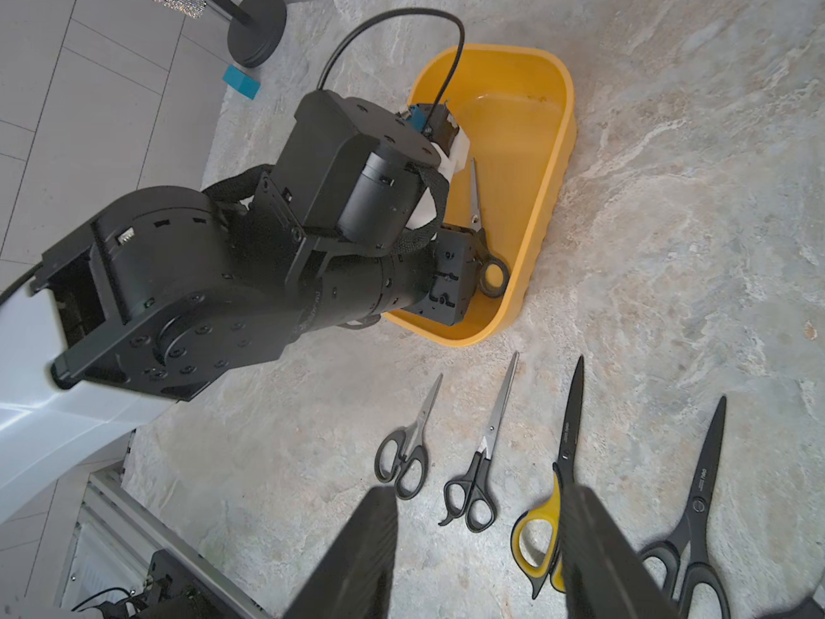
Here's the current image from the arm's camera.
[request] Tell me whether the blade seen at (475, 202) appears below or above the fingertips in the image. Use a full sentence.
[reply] The blade seen at (475, 202) appears above the fingertips in the image.
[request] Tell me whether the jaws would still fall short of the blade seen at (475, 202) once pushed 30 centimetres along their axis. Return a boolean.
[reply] true
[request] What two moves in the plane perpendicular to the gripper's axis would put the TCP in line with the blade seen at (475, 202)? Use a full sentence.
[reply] To line the gripper up with the blade seen at (475, 202) in its own frame, it should move 0.6 centimetres left and 5.9 centimetres down.
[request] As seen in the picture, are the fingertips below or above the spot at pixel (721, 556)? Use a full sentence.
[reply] The fingertips appear above the spot at pixel (721, 556) in the picture.
